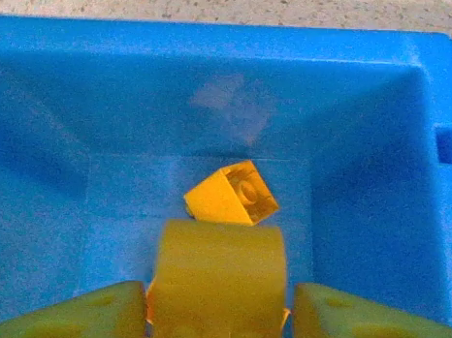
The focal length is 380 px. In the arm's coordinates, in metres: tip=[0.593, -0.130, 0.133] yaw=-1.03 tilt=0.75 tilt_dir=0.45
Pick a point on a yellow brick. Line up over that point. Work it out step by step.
Yellow brick: at (217, 261)
Going straight down, the gripper lands at: (217, 302)
Offset right in the picture ≈ -0.001 m
Offset up in the picture ≈ 0.010 m
Picture right, in the arm's axes = (cos(yaw), sin(yaw)) = (cos(-1.03), sin(-1.03)) = (0.515, -0.857)
Picture up, in the arm's axes = (-sin(yaw), cos(yaw)) = (0.857, 0.515)
Move = offset right · picture right + offset up · picture up = -0.001 · (0.515, -0.857) + 0.010 · (0.857, 0.515) = (0.008, 0.006) m
Goal = tip + move = (0.593, -0.130) + (0.008, 0.006) = (0.601, -0.124) m
Length of the move = √(0.008² + 0.006²) = 0.010 m
Already lined up (within 0.02 m)? 0.010 < 0.02, so yes
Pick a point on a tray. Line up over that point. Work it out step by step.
Tray: at (193, 58)
Going straight down, the gripper lands at: (217, 302)
Offset right in the picture ≈ -0.007 m
Offset up in the picture ≈ 0.067 m
Picture right, in the arm's axes = (cos(yaw), sin(yaw)) = (cos(-1.03), sin(-1.03)) = (0.515, -0.857)
Picture up, in the arm's axes = (-sin(yaw), cos(yaw)) = (0.857, 0.515)
Move = offset right · picture right + offset up · picture up = -0.007 · (0.515, -0.857) + 0.067 · (0.857, 0.515) = (0.054, 0.041) m
Goal = tip + move = (0.593, -0.130) + (0.054, 0.041) = (0.647, -0.089) m
Length of the move = √(0.054² + 0.041²) = 0.068 m
Already lined up (within 0.02 m)? 0.068 ≥ 0.02, so no
